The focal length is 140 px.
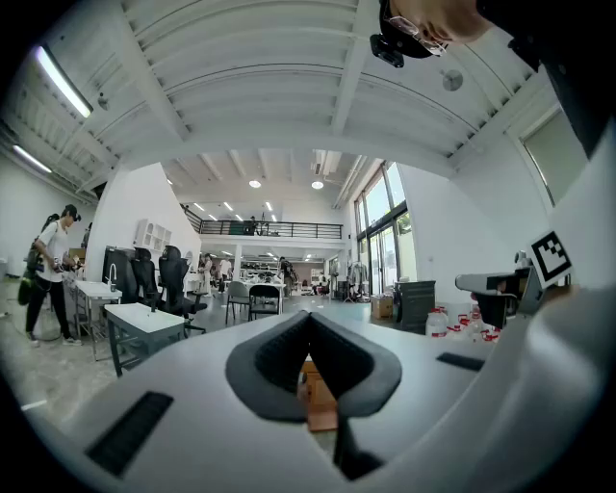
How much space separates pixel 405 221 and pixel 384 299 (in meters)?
1.99

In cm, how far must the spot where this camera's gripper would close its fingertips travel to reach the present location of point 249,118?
191.5

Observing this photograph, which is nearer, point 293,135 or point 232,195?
point 293,135

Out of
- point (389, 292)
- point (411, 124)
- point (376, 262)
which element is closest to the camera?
point (411, 124)

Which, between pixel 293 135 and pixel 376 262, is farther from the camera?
pixel 376 262

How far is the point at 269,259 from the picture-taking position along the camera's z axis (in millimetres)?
6161

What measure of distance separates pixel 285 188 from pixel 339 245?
3485 millimetres

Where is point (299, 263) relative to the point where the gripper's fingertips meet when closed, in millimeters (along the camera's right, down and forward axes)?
(-345, 770, 6183)

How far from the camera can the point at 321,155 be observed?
15.205 feet

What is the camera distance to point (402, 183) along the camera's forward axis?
9.123 feet

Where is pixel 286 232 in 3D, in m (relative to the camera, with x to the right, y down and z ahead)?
(-0.900, -0.511, 6.112)

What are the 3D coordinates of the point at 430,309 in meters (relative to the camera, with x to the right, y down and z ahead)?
(1.634, 0.865, 1.494)

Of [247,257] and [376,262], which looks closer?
[376,262]

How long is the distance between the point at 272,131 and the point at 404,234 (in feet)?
11.65

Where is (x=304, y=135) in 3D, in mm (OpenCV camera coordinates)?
(-29, -1117, 1281)

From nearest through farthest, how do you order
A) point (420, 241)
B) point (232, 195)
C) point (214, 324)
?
point (214, 324), point (420, 241), point (232, 195)

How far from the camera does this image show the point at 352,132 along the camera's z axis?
131.9 cm

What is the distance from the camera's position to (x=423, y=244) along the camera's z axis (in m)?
2.26

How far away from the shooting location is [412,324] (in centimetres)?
154.5

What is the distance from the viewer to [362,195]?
5506 millimetres

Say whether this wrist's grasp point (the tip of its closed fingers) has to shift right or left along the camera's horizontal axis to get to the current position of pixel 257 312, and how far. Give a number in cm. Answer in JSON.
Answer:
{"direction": "left", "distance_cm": 71.1}

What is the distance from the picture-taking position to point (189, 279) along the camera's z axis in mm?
3736

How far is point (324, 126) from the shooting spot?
1.30m

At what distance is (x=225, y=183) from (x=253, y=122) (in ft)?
19.56

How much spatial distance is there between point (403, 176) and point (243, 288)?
392.6 cm

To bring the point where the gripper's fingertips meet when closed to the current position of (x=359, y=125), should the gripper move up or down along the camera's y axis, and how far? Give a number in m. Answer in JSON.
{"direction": "up", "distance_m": 1.396}

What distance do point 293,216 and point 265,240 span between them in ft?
5.15
